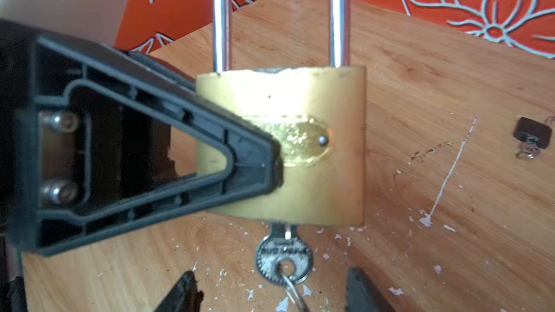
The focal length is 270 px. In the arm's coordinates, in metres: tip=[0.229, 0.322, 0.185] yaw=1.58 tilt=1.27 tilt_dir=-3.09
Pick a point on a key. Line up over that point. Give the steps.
Key: pixel (285, 259)
Spot straight below the gripper: (269, 281)
Offset right in the picture ≈ 0.006 m
Offset up in the picture ≈ 0.005 m
Picture right, in the arm's axes = (cos(yaw), sin(yaw)) = (cos(1.58), sin(1.58)) = (-0.009, 1.000)
Picture up, in the arm's axes = (-sin(yaw), cos(yaw)) = (-1.000, -0.009)
Move = offset right × picture right + offset up × picture up = 0.006 × (-0.009, 1.000) + 0.005 × (-1.000, -0.009) = (-0.005, 0.006) m
Target = tip + move = (0.229, 0.322) + (-0.005, 0.006) = (0.224, 0.328) m
Length of the move = √((-0.005)² + 0.006²) = 0.008 m
Lined up before moving (within 0.02 m)? 0.008 < 0.02, so yes
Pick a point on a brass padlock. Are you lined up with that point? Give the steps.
Brass padlock: pixel (318, 163)
Spot straight below the gripper: (269, 281)
Offset right in the picture ≈ 0.020 m
Offset up in the picture ≈ 0.019 m
Picture right, in the arm's axes = (cos(yaw), sin(yaw)) = (cos(1.58), sin(1.58)) = (-0.009, 1.000)
Picture up, in the arm's axes = (-sin(yaw), cos(yaw)) = (-1.000, -0.009)
Move = offset right × picture right + offset up × picture up = 0.020 × (-0.009, 1.000) + 0.019 × (-1.000, -0.009) = (-0.019, 0.020) m
Target = tip + move = (0.229, 0.322) + (-0.019, 0.020) = (0.210, 0.342) m
Length of the move = √((-0.019)² + 0.020²) = 0.028 m
Lined up (within 0.02 m)? 0.028 ≥ 0.02, so no
